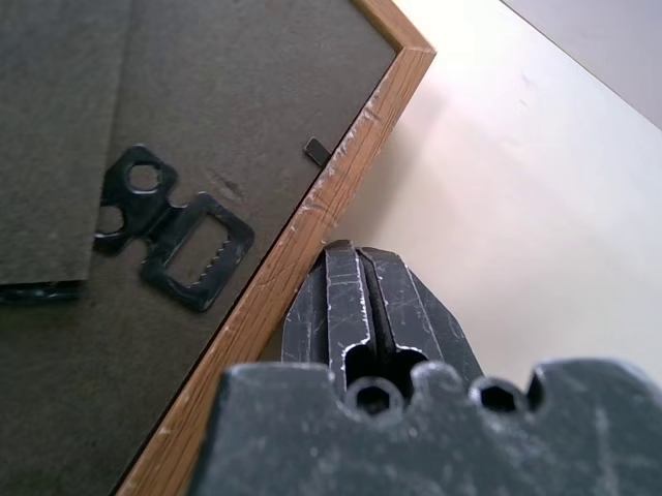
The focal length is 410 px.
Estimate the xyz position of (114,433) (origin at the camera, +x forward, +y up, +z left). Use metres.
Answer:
(0.076, -0.035, 0.040)

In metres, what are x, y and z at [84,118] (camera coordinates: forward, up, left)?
(0.077, 0.025, 0.046)

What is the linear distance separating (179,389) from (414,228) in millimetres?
75

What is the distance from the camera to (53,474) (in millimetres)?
72

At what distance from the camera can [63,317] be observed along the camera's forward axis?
0.243 ft

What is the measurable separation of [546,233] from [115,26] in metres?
0.125

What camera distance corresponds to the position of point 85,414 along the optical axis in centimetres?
7.5

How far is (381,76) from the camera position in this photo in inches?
4.23

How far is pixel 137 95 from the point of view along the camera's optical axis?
0.271ft

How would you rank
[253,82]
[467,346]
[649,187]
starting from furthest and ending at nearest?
[649,187], [253,82], [467,346]

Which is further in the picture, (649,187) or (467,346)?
(649,187)

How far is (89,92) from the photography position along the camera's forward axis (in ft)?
0.257

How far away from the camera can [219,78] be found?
91 millimetres

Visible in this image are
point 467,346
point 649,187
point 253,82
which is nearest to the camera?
point 467,346

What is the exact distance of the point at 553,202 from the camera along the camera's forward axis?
128 millimetres

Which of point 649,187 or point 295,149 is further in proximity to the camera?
point 649,187

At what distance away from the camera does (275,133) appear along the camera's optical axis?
0.095 meters

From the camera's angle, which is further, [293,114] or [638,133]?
[638,133]

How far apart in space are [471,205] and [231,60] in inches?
3.11

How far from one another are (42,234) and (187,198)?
2.7cm

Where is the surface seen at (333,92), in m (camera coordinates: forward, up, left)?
(0.101, 0.039, -0.002)

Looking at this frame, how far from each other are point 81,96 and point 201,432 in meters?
0.069

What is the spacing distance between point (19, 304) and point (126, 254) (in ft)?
0.063
